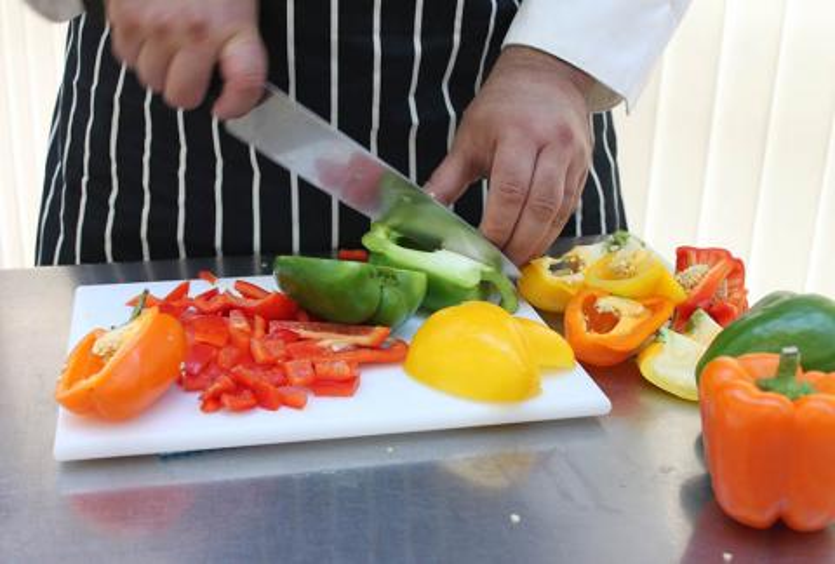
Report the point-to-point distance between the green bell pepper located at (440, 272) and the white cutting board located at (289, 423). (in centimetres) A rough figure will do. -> roughly 21 centimeters
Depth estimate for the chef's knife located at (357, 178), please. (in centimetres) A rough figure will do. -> roughly 116 centimeters
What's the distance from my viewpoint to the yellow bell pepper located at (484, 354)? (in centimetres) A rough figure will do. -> roughly 104 centimeters
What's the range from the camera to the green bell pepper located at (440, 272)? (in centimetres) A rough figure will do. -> roughly 116 centimeters
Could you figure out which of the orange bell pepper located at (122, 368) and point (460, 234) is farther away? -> point (460, 234)
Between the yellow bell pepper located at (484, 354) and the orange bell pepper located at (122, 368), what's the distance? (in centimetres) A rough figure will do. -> roughly 23 centimeters
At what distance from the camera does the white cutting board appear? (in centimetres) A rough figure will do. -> roughly 100 centimeters
